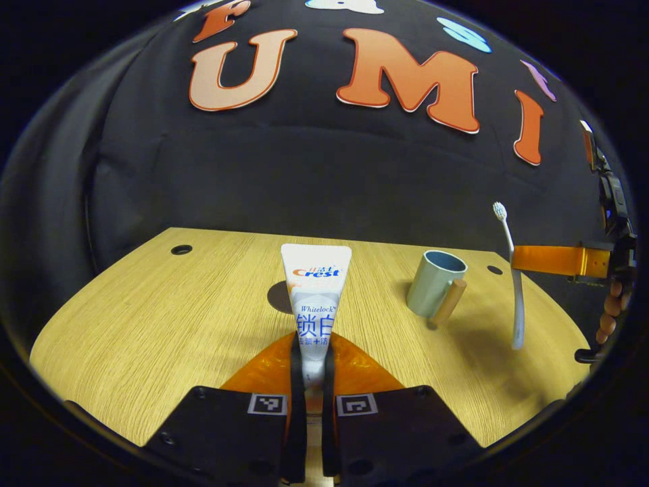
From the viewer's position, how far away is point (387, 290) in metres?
0.40

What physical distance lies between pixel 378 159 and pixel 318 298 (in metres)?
0.53

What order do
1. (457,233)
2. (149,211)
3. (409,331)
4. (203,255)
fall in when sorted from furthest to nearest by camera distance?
(457,233)
(149,211)
(203,255)
(409,331)

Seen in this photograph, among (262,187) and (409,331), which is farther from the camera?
(262,187)

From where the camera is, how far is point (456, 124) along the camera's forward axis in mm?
447

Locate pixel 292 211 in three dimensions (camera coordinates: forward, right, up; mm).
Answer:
(600, -90, 104)

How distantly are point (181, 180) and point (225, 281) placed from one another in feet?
1.36

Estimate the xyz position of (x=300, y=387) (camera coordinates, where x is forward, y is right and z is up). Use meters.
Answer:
(0.073, -0.009, -0.070)

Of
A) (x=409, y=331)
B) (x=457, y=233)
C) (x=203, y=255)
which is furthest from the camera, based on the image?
(x=457, y=233)

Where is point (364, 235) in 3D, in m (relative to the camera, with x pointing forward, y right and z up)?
(0.654, 0.124, 0.030)

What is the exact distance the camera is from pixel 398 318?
1.068ft

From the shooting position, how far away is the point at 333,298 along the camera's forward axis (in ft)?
0.34

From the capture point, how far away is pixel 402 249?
611mm

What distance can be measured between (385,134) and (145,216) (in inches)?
31.80

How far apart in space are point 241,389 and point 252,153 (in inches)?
22.64

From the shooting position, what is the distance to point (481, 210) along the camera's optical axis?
0.61 metres

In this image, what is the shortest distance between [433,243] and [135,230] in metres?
1.03

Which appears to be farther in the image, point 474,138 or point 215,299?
point 474,138

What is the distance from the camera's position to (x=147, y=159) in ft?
1.48

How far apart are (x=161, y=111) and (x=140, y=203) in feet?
1.16

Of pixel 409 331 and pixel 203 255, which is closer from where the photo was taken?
pixel 409 331

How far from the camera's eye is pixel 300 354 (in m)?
0.10

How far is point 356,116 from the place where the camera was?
46.0 centimetres
